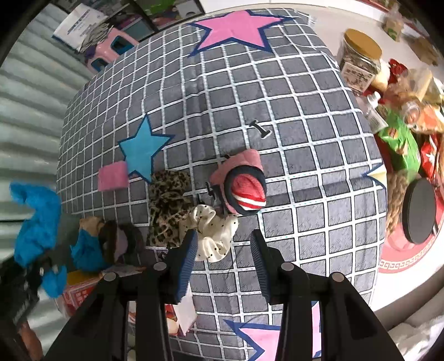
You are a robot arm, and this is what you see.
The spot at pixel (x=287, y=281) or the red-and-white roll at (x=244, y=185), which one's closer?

The spot at pixel (x=287, y=281)

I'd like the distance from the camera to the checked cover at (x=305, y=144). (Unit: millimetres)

202 mm

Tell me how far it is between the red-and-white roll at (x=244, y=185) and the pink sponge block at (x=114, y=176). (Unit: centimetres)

22.6 cm

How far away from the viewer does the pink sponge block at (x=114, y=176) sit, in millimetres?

255 mm

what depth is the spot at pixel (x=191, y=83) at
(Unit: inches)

9.8 in

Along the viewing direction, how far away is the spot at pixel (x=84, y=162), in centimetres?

31.9 cm

